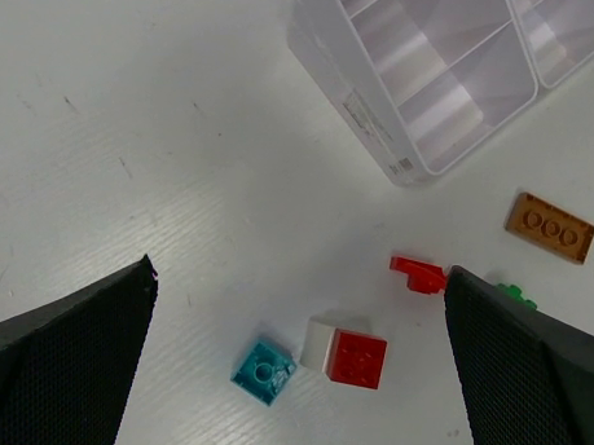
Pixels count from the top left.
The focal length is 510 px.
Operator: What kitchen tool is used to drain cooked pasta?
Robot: A colander
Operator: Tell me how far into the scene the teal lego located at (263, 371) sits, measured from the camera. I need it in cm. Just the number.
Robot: 34.1
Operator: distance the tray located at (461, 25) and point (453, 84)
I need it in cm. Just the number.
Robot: 5.3
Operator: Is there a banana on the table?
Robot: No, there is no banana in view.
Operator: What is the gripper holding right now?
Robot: The gripper doesn't appear to be holding anything.
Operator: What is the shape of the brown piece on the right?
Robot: The brown piece is rectangular, with round features on its face.
